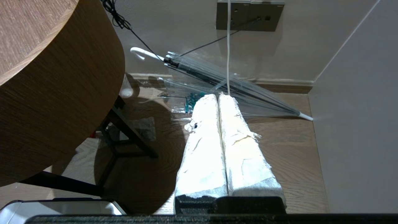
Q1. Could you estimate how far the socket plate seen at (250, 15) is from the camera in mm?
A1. 545 millimeters.

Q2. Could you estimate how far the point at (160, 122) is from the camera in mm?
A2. 792 millimeters.

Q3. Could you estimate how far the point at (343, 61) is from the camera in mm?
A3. 608 millimeters.

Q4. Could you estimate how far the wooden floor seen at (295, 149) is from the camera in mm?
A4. 743 millimeters.

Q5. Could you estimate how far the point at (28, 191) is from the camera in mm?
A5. 712 millimeters.

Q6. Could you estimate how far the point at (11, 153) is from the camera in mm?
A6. 246 millimeters.

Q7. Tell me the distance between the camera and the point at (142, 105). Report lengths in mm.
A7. 825 millimeters.

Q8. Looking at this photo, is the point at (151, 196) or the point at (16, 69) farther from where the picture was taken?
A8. The point at (151, 196).

